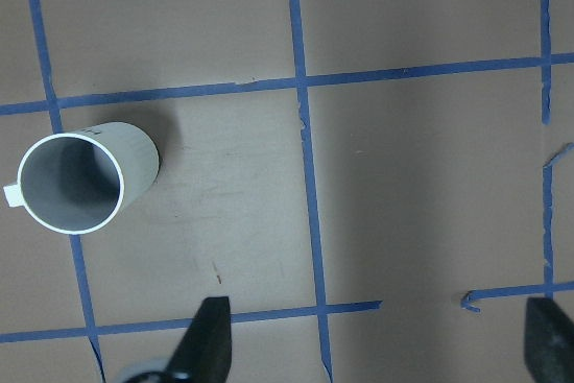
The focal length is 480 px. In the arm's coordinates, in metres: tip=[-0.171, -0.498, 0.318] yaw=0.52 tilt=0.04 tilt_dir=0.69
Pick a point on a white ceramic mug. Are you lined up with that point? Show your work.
White ceramic mug: pixel (79, 175)
Where the gripper would land: (339, 159)
Gap right in the picture ≈ -0.246 m
Gap up in the picture ≈ -0.005 m
Picture right, in the arm's axes = (cos(yaw), sin(yaw)) = (cos(0.52), sin(0.52)) = (0.868, 0.497)
Picture up, in the arm's axes = (-sin(yaw), cos(yaw)) = (-0.497, 0.868)
Move = gap right × picture right + gap up × picture up = -0.246 × (0.868, 0.497) + (-0.005) × (-0.497, 0.868) = (-0.211, -0.127) m
Target = tip + move = (-0.171, -0.498) + (-0.211, -0.127) = (-0.382, -0.625) m
Length of the move = √((-0.211)² + (-0.127)²) = 0.246 m
Lined up (within 0.02 m)? 0.246 ≥ 0.02, so no
